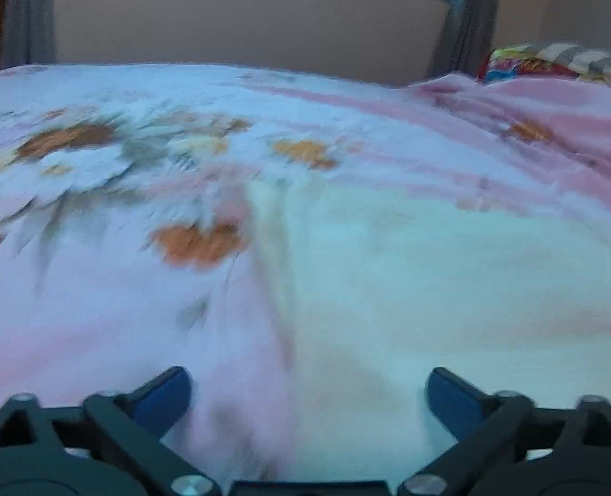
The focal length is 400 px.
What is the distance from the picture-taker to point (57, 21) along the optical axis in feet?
4.033

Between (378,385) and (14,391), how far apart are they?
0.533 feet

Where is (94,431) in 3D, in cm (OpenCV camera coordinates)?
(-5.1, 4.2, 7.6)

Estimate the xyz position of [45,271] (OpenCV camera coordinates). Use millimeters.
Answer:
(-148, 11, 189)

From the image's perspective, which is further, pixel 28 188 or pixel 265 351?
pixel 28 188

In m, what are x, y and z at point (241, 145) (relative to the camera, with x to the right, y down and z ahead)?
(-0.065, -0.105, 0.390)

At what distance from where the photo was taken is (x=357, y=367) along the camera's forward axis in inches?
6.79

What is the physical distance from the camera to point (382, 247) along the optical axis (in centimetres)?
26.4

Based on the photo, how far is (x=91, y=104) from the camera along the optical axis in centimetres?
48.5

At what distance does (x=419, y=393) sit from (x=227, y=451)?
0.088 meters

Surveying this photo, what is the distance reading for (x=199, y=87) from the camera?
0.608m

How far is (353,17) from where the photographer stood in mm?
1418

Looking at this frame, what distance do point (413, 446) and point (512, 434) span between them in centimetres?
7.8

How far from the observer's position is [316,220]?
0.916 ft

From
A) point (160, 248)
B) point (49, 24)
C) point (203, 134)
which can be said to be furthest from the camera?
point (49, 24)

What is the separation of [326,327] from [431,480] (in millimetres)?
134

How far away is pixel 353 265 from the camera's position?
24.0 centimetres

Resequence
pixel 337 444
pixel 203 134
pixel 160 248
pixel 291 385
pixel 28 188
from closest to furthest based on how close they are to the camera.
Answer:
pixel 337 444 → pixel 291 385 → pixel 160 248 → pixel 28 188 → pixel 203 134

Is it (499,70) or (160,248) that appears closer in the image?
(160,248)

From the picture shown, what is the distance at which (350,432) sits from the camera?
14.3 cm

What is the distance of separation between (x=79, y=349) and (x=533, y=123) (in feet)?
2.501

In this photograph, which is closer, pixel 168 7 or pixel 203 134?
pixel 203 134

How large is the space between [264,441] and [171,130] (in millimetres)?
363
